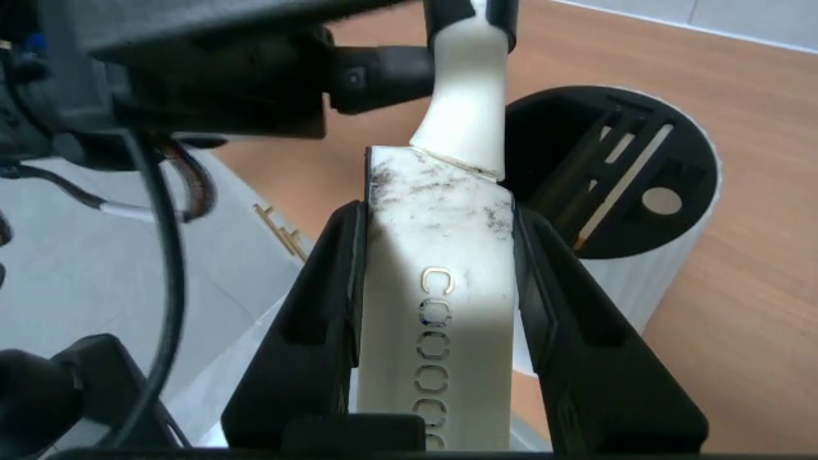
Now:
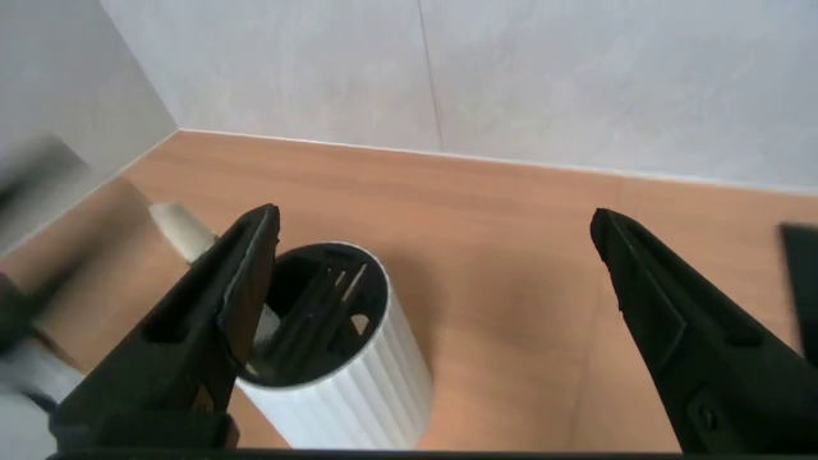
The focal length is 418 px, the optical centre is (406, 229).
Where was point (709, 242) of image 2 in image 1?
out of view
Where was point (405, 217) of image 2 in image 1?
hidden
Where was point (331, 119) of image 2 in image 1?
out of view
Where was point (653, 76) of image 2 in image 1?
out of view
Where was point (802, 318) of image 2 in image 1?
out of view
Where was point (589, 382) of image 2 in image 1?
out of view
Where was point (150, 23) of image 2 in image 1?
out of view
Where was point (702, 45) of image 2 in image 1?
out of view
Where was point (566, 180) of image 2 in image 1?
out of view
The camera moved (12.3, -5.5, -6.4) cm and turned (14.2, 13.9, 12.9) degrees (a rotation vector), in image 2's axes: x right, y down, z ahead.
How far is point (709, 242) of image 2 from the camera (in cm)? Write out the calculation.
Same point in image 1: out of view, so can't triangulate
Estimated depth ≈ 58.6 cm
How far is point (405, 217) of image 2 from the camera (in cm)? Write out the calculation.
Same point in image 1: hidden, so can't triangulate
Estimated depth ≈ 75.2 cm
